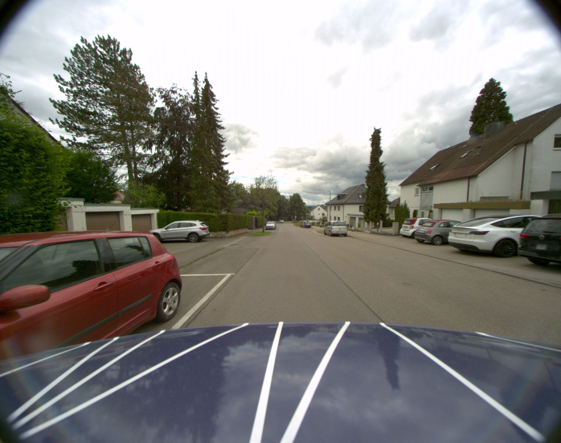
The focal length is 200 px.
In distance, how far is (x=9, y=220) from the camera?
11.9 ft

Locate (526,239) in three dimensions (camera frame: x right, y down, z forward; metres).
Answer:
(7.71, 0.50, 6.20)

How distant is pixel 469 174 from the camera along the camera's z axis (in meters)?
16.7

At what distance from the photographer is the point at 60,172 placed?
4.45m

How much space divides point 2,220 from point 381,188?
27.4 meters

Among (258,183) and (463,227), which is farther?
(258,183)

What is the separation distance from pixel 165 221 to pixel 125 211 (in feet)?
11.7

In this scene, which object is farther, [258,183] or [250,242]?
[258,183]

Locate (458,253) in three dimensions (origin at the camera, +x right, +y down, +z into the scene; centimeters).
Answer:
(829, 142, 925)

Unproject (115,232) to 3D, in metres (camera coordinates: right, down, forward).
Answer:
(-10.68, 0.59, 12.69)

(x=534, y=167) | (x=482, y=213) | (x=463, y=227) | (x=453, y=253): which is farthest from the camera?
(x=534, y=167)

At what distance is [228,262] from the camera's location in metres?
8.19

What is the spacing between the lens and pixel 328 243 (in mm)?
14356

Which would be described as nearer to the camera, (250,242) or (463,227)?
(463,227)

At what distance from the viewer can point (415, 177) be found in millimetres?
26462

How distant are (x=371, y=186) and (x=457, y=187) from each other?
820 centimetres

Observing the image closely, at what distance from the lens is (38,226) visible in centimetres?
416

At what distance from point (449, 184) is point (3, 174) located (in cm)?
2622

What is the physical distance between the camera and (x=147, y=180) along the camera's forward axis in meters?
23.5

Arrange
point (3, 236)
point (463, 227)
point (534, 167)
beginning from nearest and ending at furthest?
point (3, 236)
point (463, 227)
point (534, 167)

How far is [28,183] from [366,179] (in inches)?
1091

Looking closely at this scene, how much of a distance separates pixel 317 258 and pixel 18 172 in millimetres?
8528

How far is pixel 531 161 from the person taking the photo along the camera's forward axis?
14406mm
